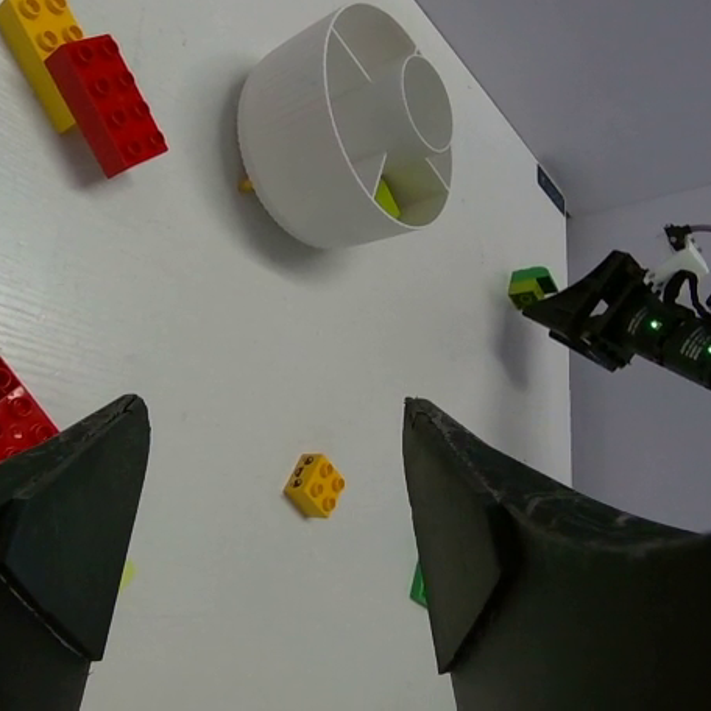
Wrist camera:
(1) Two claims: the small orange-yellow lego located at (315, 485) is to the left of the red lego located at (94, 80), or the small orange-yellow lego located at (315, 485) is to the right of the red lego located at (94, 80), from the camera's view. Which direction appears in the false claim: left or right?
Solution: Left.
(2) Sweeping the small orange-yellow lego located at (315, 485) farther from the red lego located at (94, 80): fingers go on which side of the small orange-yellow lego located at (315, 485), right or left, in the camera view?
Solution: Left.
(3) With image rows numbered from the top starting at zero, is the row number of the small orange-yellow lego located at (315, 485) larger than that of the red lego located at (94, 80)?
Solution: Yes.
